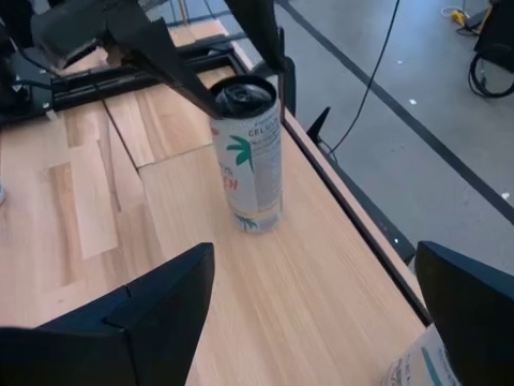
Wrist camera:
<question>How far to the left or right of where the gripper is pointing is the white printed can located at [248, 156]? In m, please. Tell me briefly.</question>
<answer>Best guess: 0.041 m left.</answer>
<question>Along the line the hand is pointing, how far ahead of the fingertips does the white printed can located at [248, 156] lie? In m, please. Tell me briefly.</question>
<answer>The white printed can located at [248, 156] is 0.175 m ahead.</answer>
